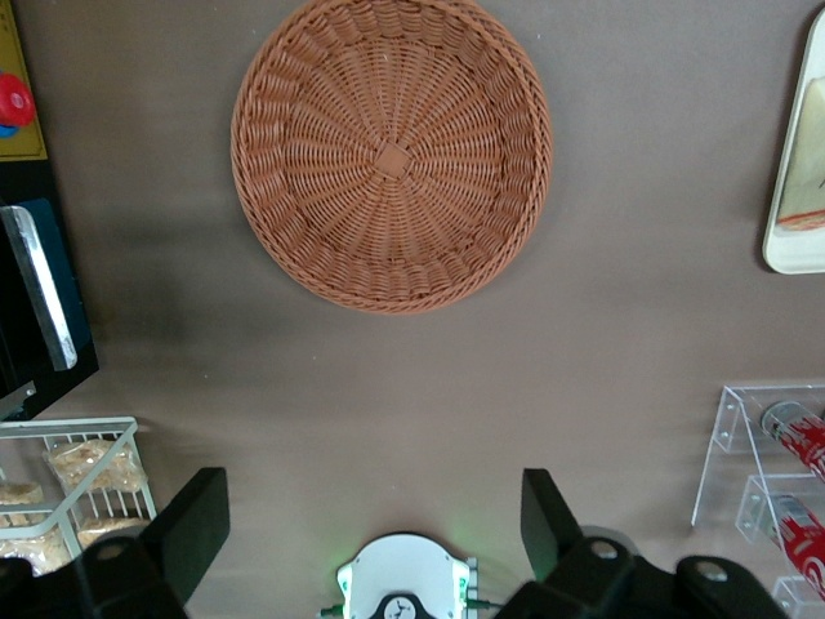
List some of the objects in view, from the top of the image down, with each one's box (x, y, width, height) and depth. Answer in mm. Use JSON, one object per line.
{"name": "round wicker basket", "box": [232, 0, 320, 313], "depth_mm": 494}
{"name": "black toaster oven", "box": [0, 0, 98, 420], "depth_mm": 484}
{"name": "clear acrylic can rack", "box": [691, 384, 134, 235], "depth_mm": 655}
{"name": "red soda can", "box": [761, 401, 64, 80], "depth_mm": 574}
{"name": "clear acrylic can rack", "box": [0, 417, 156, 141], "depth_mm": 638}
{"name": "packaged bread", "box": [44, 440, 103, 53], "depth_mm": 608}
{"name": "packaged bread", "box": [77, 517, 73, 32], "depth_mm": 644}

